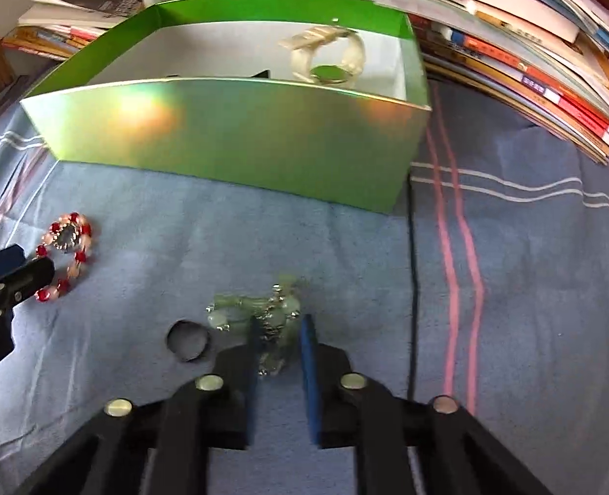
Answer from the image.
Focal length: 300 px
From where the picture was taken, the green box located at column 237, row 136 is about 14 cm away.
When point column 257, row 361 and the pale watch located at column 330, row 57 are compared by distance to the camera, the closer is point column 257, row 361.
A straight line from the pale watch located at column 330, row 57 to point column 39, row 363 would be 33 cm long.
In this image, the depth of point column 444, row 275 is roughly 15 cm.
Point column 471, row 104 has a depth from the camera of 22 cm.
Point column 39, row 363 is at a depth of 11 cm.
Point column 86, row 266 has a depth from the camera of 14 cm.
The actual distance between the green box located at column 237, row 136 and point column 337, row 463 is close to 16 cm.
